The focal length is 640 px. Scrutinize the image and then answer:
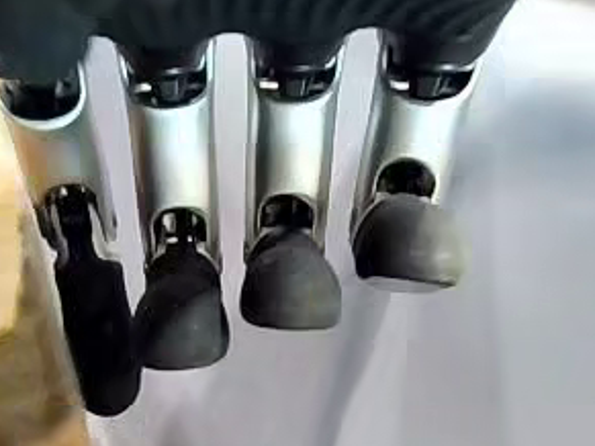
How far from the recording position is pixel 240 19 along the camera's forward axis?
8.3cm

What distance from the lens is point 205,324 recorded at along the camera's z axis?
4.52 inches

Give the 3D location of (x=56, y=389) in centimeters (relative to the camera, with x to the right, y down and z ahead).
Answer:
(-5.9, 4.0, 14.9)

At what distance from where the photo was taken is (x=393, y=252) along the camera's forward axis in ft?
0.377

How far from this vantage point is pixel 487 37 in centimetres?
9.3

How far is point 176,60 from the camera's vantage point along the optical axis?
0.108 meters

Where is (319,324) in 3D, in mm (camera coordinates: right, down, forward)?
(4, 19, 121)

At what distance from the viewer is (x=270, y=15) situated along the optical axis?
0.082 meters

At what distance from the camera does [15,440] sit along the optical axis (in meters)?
0.137

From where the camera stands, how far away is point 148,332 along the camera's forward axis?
0.363 ft

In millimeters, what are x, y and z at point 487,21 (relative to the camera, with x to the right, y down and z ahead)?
(23, -24, 88)

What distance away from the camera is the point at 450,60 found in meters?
0.098
